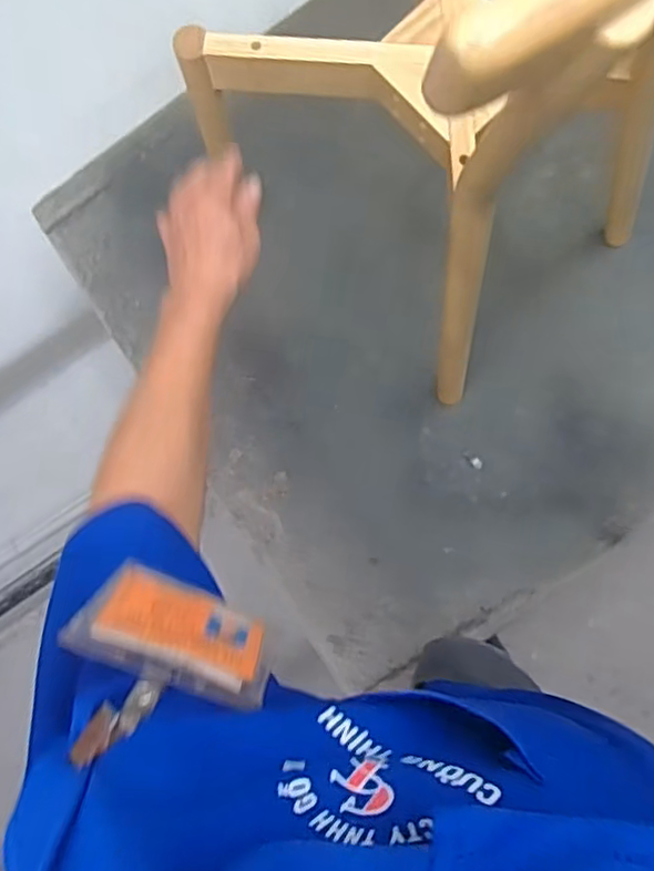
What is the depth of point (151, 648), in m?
0.318
